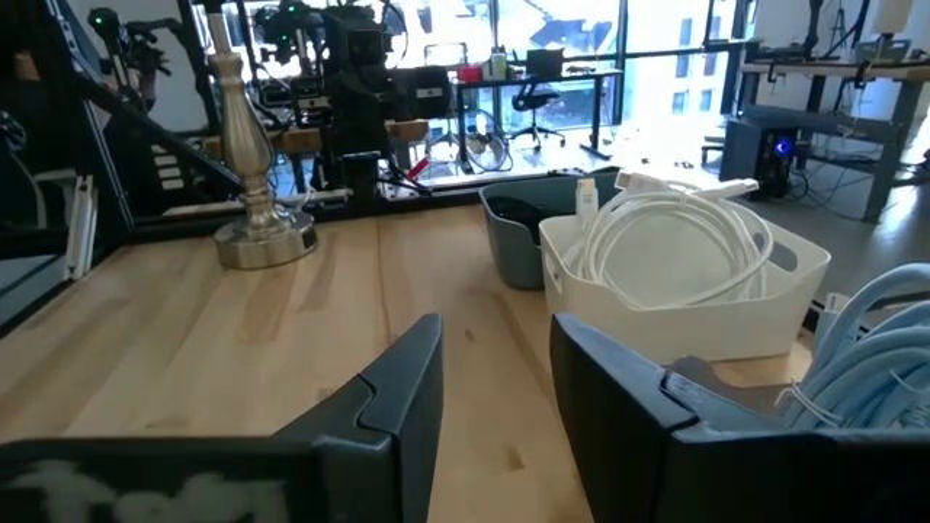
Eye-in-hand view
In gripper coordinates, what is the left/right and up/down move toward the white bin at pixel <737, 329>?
Right by 18.7 centimetres, then down by 11.0 centimetres
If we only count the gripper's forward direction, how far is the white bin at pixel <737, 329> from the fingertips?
Approximately 20.4 centimetres
